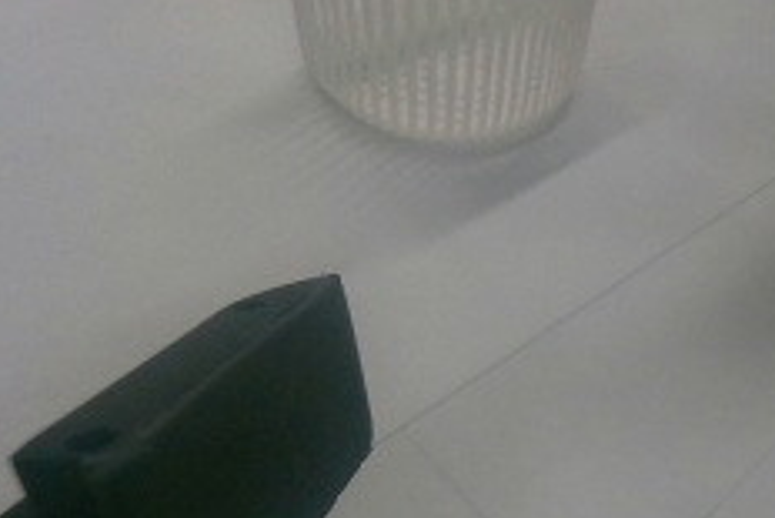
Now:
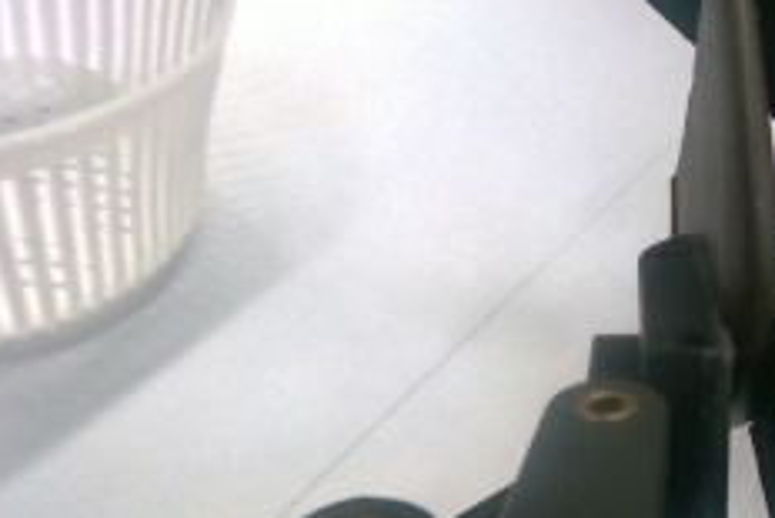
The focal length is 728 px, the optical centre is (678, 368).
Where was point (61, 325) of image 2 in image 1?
[499, 134]
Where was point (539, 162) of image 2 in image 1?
out of view
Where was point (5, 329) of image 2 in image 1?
[472, 125]
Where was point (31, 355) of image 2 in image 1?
[480, 154]
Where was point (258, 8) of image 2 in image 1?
out of view
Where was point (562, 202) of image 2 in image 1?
out of view
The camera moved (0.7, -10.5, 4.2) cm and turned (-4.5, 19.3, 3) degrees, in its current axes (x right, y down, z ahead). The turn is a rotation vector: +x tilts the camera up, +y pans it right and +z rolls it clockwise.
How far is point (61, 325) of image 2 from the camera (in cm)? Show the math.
Same point in image 1: (499, 134)
Lens distortion: small
Corrected for the turn = (499, 134) rotated by (4.5, -19.3, -3) degrees = (174, 42)
Shift in y = 42 − 325 = -283 px
Pixels from centre = 42 − 368 = -326 px
Depth = (focal length × move down − pixels from centre × move ahead) ÷ shift = (728 × (-10.5) − (-326) × 4.2) ÷ (-283) = (-7644 − (-1369.2)) ÷ (-283) = -6274.8 ÷ (-283) = 22.2 cm
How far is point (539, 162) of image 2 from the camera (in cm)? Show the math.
Same point in image 1: out of view, so can't triangulate
Depth by eye ≈ 38.4 cm
